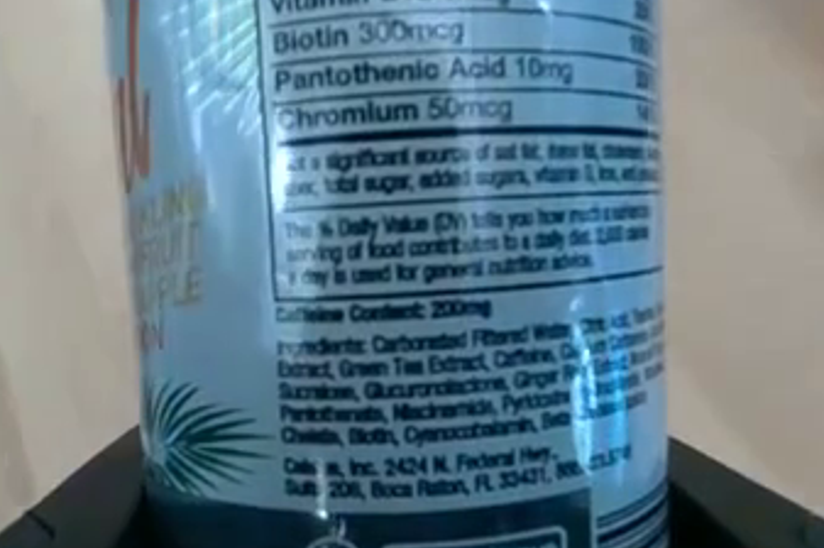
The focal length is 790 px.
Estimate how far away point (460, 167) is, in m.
0.06
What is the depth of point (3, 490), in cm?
30.4
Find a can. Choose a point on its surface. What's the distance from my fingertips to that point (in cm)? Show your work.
Where the fingertips would meet: at (411, 455), depth ≈ 10.9 cm
Can: at (387, 113), depth ≈ 6.3 cm
Forward = object depth - fingertip depth = 6.3 - 10.9 = -4.6 cm
Right of the fingertips ≈ -0.6 cm
Down from the fingertips ≈ -3.5 cm
Total distance = sqrt(forward^2 + right^2 + down^2) = sqrt((-4.6)^2 + (-0.6)^2 + (-3.5)^2) = 5.8 cm
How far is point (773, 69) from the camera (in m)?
0.35
